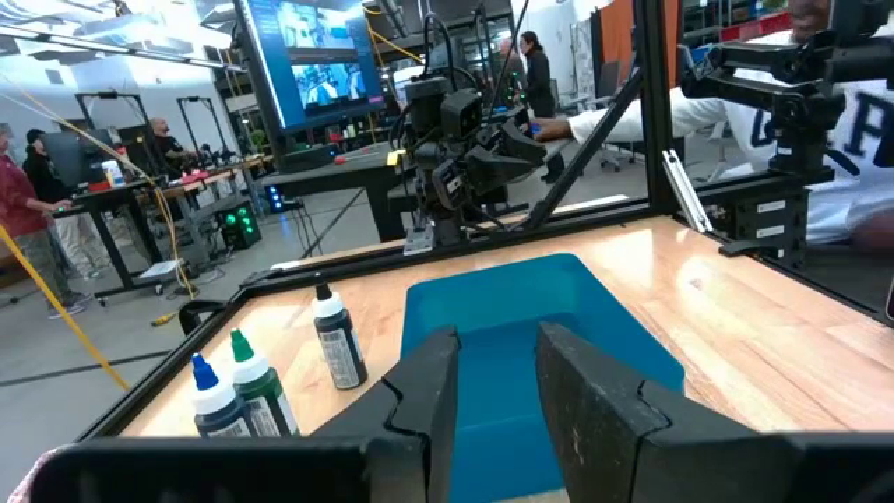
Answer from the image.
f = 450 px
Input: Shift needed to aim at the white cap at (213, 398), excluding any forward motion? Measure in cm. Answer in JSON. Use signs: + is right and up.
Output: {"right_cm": -17.4, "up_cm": -14.2}
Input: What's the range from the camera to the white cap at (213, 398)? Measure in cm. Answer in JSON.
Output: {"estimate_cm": 30.8}
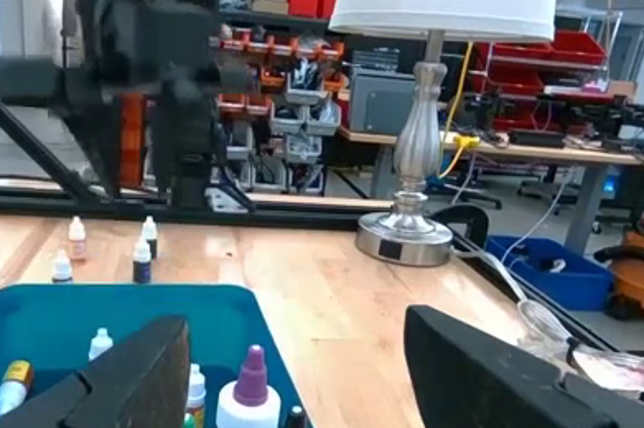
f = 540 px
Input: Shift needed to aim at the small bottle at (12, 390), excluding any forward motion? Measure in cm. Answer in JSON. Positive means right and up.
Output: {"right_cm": -16.4, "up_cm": -16.4}
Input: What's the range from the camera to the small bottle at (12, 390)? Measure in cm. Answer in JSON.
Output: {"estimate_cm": 34.9}
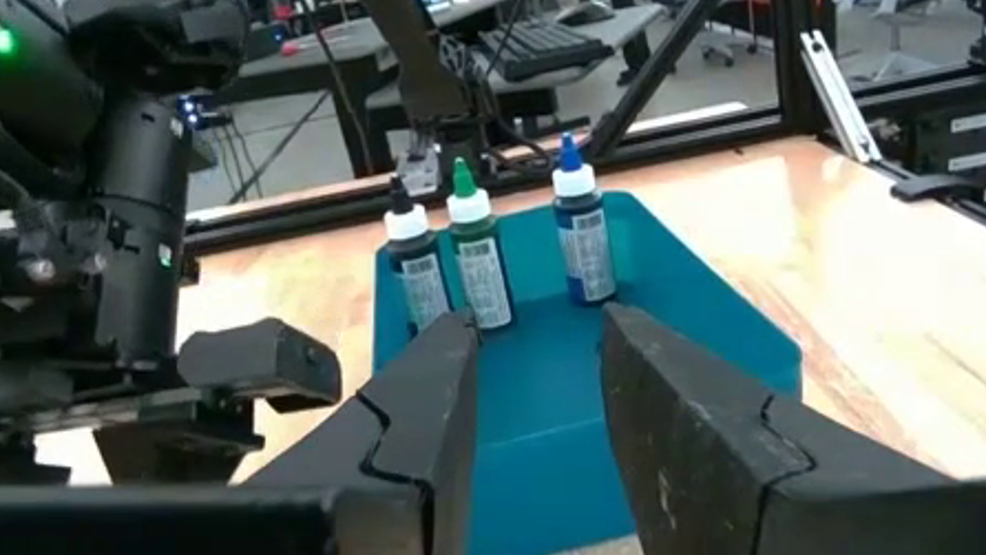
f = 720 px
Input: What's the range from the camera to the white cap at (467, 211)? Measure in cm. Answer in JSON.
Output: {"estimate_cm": 47.6}
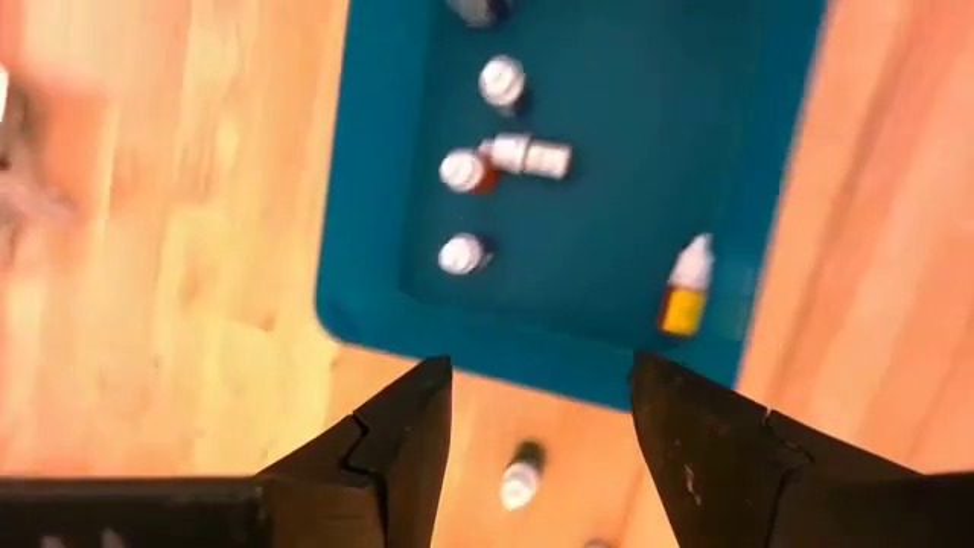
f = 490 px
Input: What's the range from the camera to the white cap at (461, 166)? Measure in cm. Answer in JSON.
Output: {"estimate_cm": 23.5}
